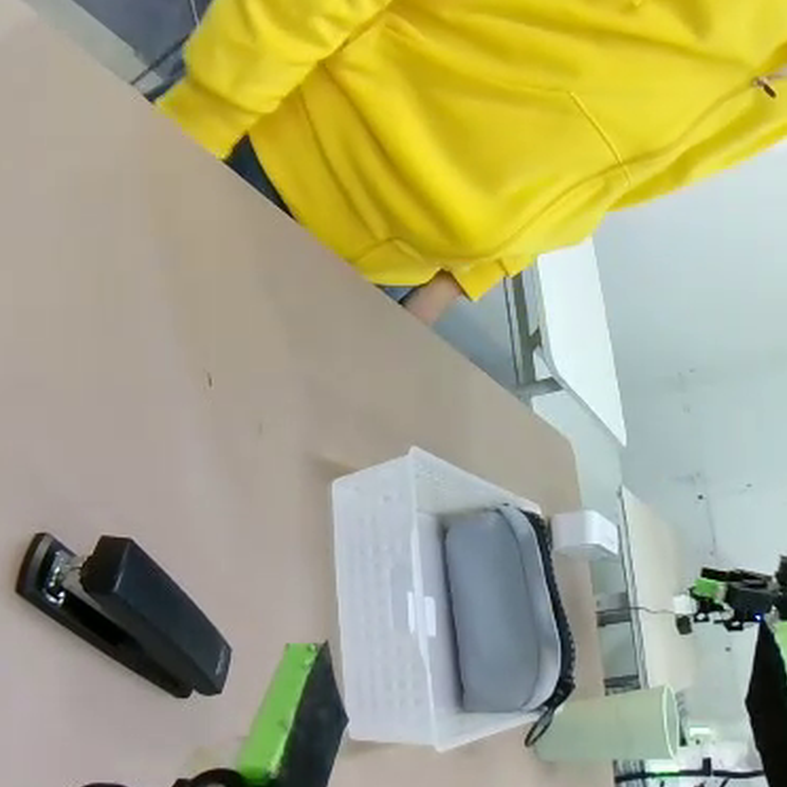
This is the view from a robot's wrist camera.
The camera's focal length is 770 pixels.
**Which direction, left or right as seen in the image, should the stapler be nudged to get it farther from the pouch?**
left

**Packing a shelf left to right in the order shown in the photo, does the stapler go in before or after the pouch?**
before

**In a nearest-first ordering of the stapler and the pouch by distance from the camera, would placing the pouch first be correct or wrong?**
wrong

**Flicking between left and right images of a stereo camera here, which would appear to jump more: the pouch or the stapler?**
the stapler

